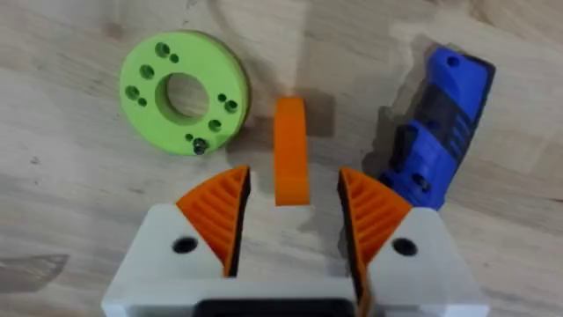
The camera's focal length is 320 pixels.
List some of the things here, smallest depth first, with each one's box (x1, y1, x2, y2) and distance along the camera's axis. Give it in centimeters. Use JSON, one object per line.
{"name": "orange plastic block", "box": [274, 97, 310, 206], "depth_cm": 18.1}
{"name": "green plastic ring", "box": [120, 31, 248, 155], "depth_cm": 22.3}

